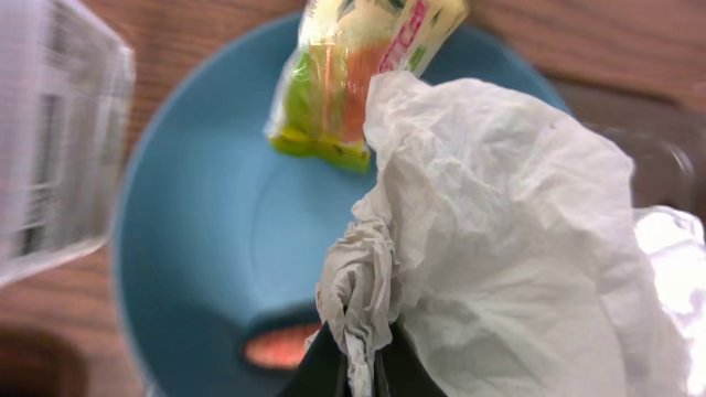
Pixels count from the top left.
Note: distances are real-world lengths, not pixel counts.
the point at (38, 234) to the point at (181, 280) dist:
0.054 m
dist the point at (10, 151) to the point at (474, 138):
0.135 m
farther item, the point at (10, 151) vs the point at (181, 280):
the point at (181, 280)
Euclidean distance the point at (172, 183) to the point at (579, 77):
0.220 m
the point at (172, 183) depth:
0.149 m
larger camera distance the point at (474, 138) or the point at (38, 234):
the point at (38, 234)
